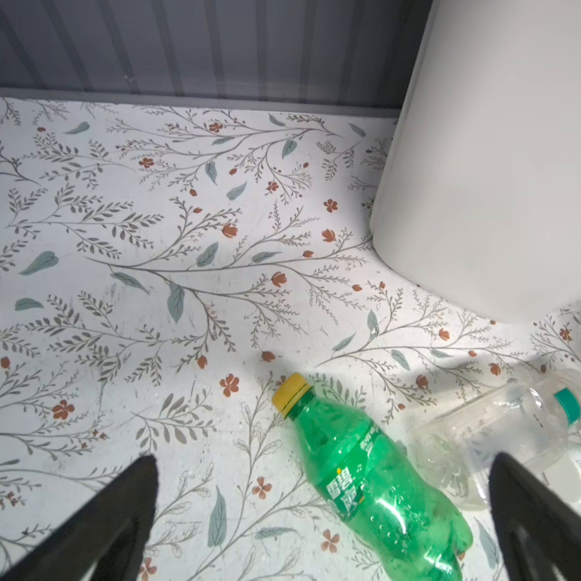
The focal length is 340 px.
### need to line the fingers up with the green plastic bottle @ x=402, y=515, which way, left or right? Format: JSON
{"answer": "right"}

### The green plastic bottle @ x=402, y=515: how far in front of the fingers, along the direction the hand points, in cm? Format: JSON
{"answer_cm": 6.7}

